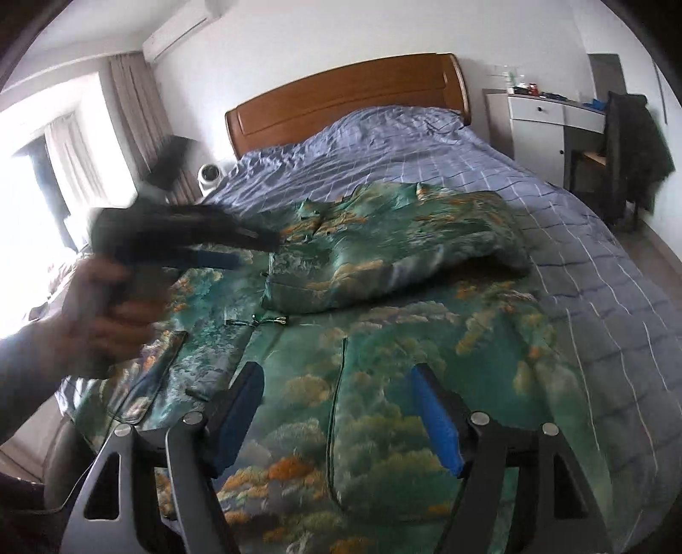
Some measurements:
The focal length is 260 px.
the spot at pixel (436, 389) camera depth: 89 millimeters
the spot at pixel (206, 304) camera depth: 338 millimeters
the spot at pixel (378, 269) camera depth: 259 millimeters
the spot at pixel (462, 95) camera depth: 1257 millimeters
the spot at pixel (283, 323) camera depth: 263 millimeters
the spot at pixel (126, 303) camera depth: 151 millimeters
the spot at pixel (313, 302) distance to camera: 267 millimeters
